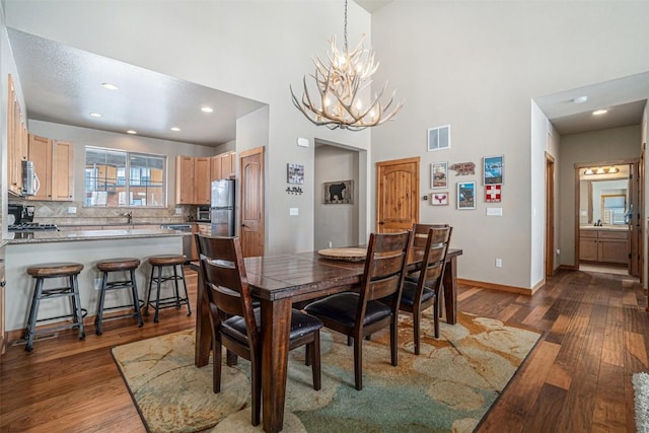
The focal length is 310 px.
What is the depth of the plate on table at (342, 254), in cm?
239.6
